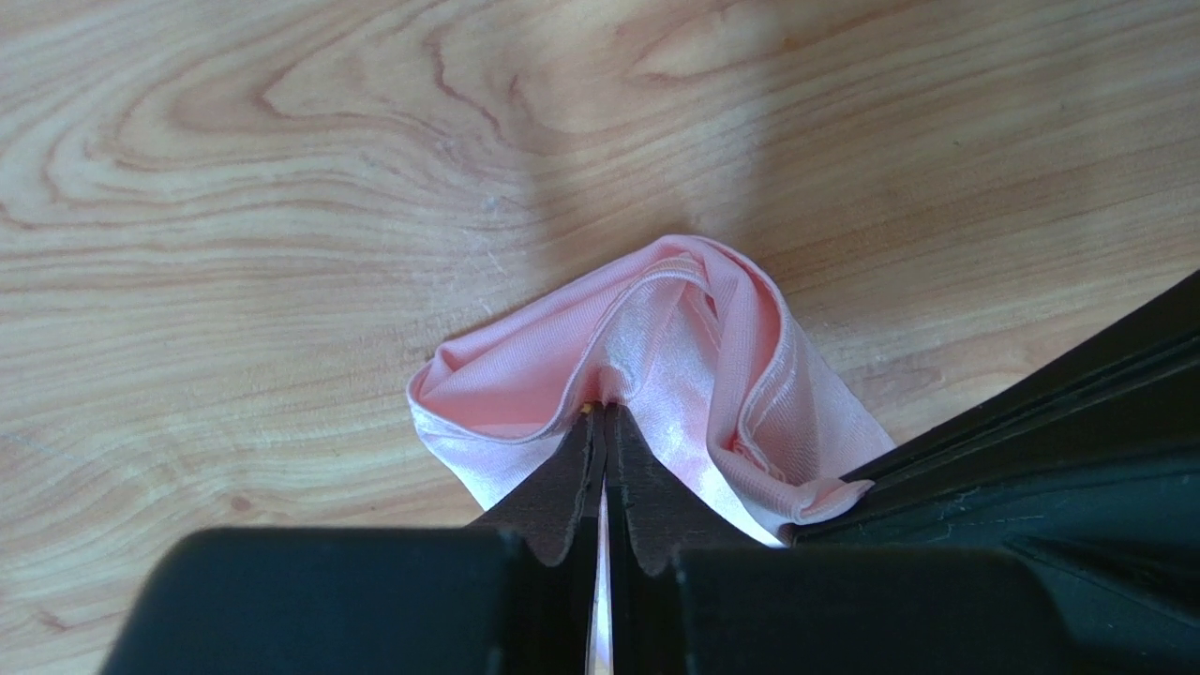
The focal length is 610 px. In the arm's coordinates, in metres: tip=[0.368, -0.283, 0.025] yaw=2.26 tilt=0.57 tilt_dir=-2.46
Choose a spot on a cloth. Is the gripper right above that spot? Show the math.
Cloth: pixel (668, 336)
Spot straight below the gripper: (605, 401)
Gap right in the image ≈ 0.014 m
Gap up in the image ≈ 0.022 m
Image right, in the arm's axes = (cos(yaw), sin(yaw)) = (cos(2.26), sin(2.26)) = (-0.636, 0.772)
Image up, in the arm's axes = (-sin(yaw), cos(yaw)) = (-0.772, -0.636)
Move = gap right × image right + gap up × image up = 0.014 × (-0.636, 0.772) + 0.022 × (-0.772, -0.636) = (-0.026, -0.003) m
Target = tip + move = (0.368, -0.283) + (-0.026, -0.003) = (0.342, -0.286) m
Length of the move = √((-0.026)² + (-0.003)²) = 0.026 m
Lined up (within 0.02 m)? 0.026 ≥ 0.02, so no
